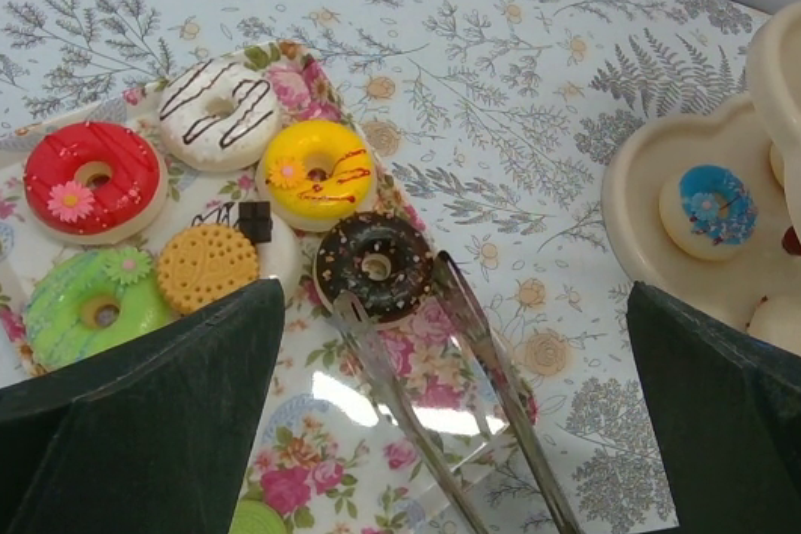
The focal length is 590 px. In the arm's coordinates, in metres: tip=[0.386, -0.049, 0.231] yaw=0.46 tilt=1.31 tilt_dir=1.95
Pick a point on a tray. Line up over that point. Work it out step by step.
Tray: pixel (350, 491)
Going straight down, the gripper lands at: (357, 402)
Offset right in the image ≈ 0.000 m
Offset up in the image ≈ -0.046 m
Image right, in the arm's axes = (cos(yaw), sin(yaw)) = (cos(0.46), sin(0.46)) = (0.896, 0.444)
Image up, in the arm's axes = (-sin(yaw), cos(yaw)) = (-0.444, 0.896)
Move = offset right × image right + offset up × image up = 0.000 × (0.896, 0.444) + (-0.046) × (-0.444, 0.896) = (0.020, -0.041) m
Goal = tip + move = (0.386, -0.049) + (0.020, -0.041) = (0.406, -0.090) m
Length of the move = √(0.020² + (-0.041)²) = 0.046 m
Lined up already (within 0.02 m)? 0.046 ≥ 0.02, so no
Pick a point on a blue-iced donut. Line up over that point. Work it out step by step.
Blue-iced donut: pixel (706, 205)
Going straight down, the gripper lands at: (357, 402)
Offset right in the image ≈ 0.219 m
Offset up in the image ≈ 0.131 m
Image right, in the arm's axes = (cos(yaw), sin(yaw)) = (cos(0.46), sin(0.46)) = (0.896, 0.444)
Image up, in the arm's axes = (-sin(yaw), cos(yaw)) = (-0.444, 0.896)
Move = offset right × image right + offset up × image up = 0.219 × (0.896, 0.444) + 0.131 × (-0.444, 0.896) = (0.138, 0.215) m
Goal = tip + move = (0.386, -0.049) + (0.138, 0.215) = (0.524, 0.166) m
Length of the move = √(0.138² + 0.215²) = 0.255 m
Lined up already (within 0.02 m)? 0.255 ≥ 0.02, so no
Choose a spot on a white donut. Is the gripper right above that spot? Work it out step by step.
White donut: pixel (220, 107)
Going straight down, the gripper lands at: (357, 402)
Offset right in the image ≈ -0.094 m
Offset up in the image ≈ 0.155 m
Image right, in the arm's axes = (cos(yaw), sin(yaw)) = (cos(0.46), sin(0.46)) = (0.896, 0.444)
Image up, in the arm's axes = (-sin(yaw), cos(yaw)) = (-0.444, 0.896)
Move = offset right × image right + offset up × image up = -0.094 × (0.896, 0.444) + 0.155 × (-0.444, 0.896) = (-0.153, 0.097) m
Goal = tip + move = (0.386, -0.049) + (-0.153, 0.097) = (0.233, 0.048) m
Length of the move = √((-0.153)² + 0.097²) = 0.181 m
Lined up (within 0.02 m)? 0.181 ≥ 0.02, so no
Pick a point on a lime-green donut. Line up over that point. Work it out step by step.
Lime-green donut: pixel (73, 302)
Going straight down, the gripper lands at: (357, 402)
Offset right in the image ≈ -0.144 m
Offset up in the image ≈ 0.037 m
Image right, in the arm's axes = (cos(yaw), sin(yaw)) = (cos(0.46), sin(0.46)) = (0.896, 0.444)
Image up, in the arm's axes = (-sin(yaw), cos(yaw)) = (-0.444, 0.896)
Move = offset right × image right + offset up × image up = -0.144 × (0.896, 0.444) + 0.037 × (-0.444, 0.896) = (-0.145, -0.031) m
Goal = tip + move = (0.386, -0.049) + (-0.145, -0.031) = (0.241, -0.080) m
Length of the move = √((-0.145)² + (-0.031)²) = 0.148 m
Lined up already (within 0.02 m)? 0.148 ≥ 0.02, so no
